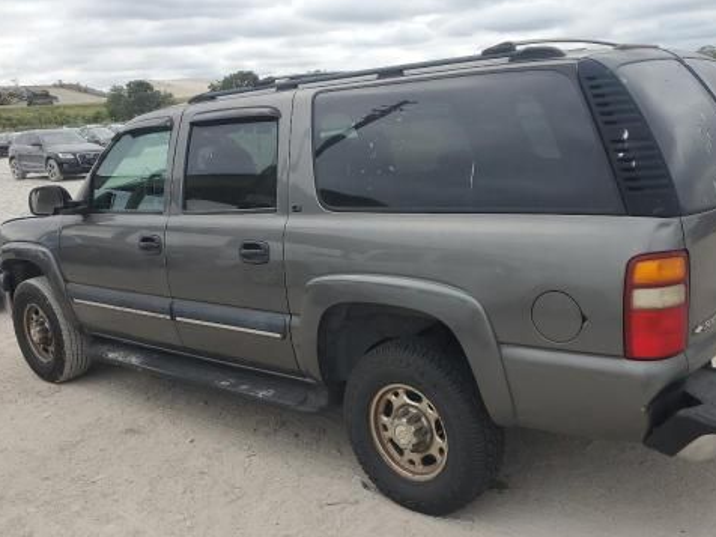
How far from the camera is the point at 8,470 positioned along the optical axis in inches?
158

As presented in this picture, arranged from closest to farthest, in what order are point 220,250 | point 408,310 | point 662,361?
point 662,361 < point 408,310 < point 220,250

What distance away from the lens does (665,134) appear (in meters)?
2.53

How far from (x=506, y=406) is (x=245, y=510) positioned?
134 centimetres

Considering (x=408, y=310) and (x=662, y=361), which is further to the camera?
(x=408, y=310)

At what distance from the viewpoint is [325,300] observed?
10.7 feet

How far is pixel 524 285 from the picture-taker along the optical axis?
2629 mm

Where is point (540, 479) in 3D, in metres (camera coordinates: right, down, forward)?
(0.84, 0.97, 3.43)

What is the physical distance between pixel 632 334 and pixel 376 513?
1.45 metres

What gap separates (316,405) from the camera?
354 cm

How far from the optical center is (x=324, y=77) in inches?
149

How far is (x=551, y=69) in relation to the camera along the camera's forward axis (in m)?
2.69

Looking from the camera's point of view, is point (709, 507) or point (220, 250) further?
point (220, 250)

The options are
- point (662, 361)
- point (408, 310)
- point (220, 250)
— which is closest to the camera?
point (662, 361)

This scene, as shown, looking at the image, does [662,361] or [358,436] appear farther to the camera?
[358,436]

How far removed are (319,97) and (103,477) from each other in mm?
2166

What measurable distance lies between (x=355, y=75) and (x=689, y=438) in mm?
2097

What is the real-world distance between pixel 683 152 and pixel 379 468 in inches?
71.4

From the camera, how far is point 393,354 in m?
3.13

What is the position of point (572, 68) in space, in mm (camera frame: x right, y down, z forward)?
(757, -706, 2641)

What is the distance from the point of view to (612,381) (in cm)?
250

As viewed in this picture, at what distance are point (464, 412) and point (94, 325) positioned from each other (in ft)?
9.13

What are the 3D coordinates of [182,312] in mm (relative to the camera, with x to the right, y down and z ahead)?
(-917, 230, 4015)
